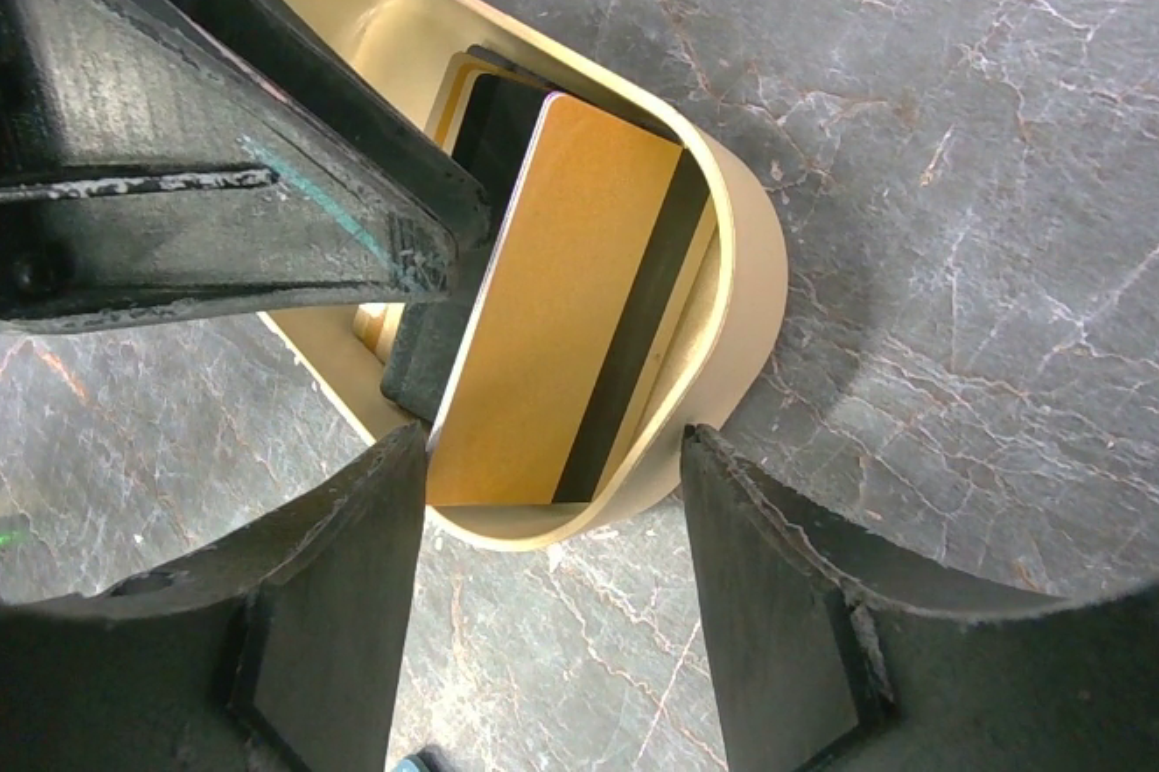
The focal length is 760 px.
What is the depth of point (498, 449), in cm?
16.5
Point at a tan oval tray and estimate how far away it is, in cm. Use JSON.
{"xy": [398, 20], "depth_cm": 24.1}
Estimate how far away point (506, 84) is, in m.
0.176
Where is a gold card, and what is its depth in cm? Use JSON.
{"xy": [610, 221], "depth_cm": 15.4}
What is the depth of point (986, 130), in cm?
15.0
